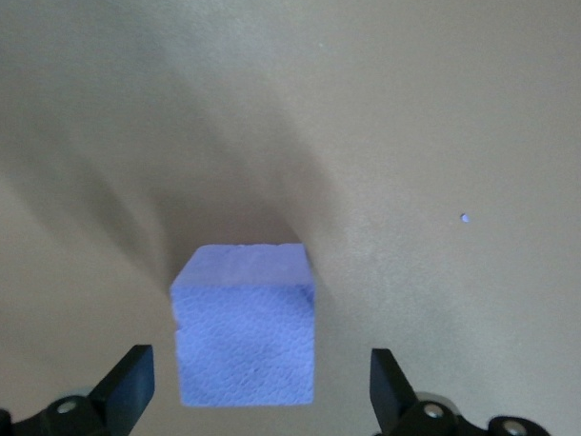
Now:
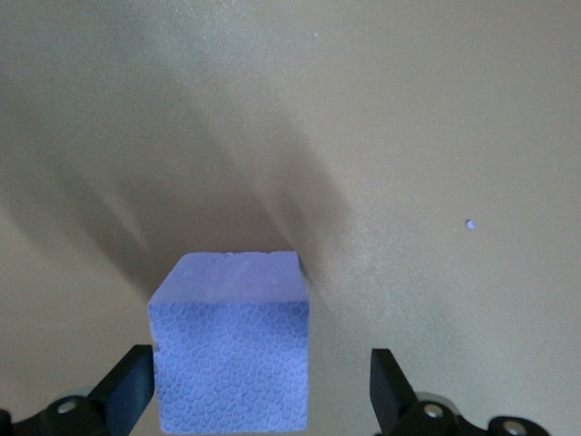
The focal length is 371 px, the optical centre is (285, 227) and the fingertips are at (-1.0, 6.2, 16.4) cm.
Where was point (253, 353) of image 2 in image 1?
[265, 331]
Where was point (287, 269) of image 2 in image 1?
[294, 259]
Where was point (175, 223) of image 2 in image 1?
[191, 217]
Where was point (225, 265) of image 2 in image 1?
[238, 255]
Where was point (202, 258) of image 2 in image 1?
[217, 249]
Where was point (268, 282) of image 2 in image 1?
[277, 269]
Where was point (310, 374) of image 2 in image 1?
[316, 356]
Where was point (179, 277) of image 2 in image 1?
[197, 265]
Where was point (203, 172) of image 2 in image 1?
[216, 171]
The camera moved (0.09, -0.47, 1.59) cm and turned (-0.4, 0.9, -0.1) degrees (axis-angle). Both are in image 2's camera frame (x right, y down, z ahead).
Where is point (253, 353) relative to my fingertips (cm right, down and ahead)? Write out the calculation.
Match in image 1: (265, 331)
Lens distortion: small
With the camera's turn undone = (265, 331) rotated by (0.4, -0.9, 0.1) degrees = (259, 328)
Disparity in y = 328 - 353 = -25 px
Pixels from centre = 328 - 227 = 101 px
Depth = (focal length × move down - pixels from centre × move ahead) / disparity = (371 × (-0.47) - 101 × 1.59) / (-25) = (-174.37 - 160.59) / (-25) = -334.96 / (-25) = 13.4 cm
Right of the camera = (x - centre x) × depth / focal length = (253 - 285) × 13.4 / 371 = -1.2 cm
Down from the camera = (y - centre y) × depth / focal length = (353 - 227) × 13.4 / 371 = 4.6 cm
Offset = (right, down, depth) - fingertips = (-1.2, 4.6, 13.4) - (-1.0, 6.2, 16.4) = (-0.2, -1.6, -3.0) cm
Between the fingers? no
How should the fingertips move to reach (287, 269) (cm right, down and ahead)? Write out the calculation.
Match in image 1: (294, 259)
Lens distortion: small
With the camera's turn undone = (294, 259) rotated by (0.4, -0.9, 0.1) degrees = (288, 256)
Disparity in y = 256 - 269 = -13 px
Pixels from centre = 256 - 227 = 29 px
Depth = (focal length × move down - pixels from centre × move ahead) / disparity = (371 × (-0.47) - 29 × 1.59) / (-13) = (-174.37 - 46.11) / (-13) = -220.48 / (-13) = 17.0 cm
Right of the camera = (x - centre x) × depth / focal length = (287 - 285) × 17.0 / 371 = 0.1 cm
Down from the camera = (y - centre y) × depth / focal length = (269 - 227) × 17.0 / 371 = 1.9 cm
Offset = (right, down, depth) - fingertips = (0.1, 1.9, 17.0) - (-1.0, 6.2, 16.4) = (1.1, -4.3, 0.6) cm
Between the fingers? no
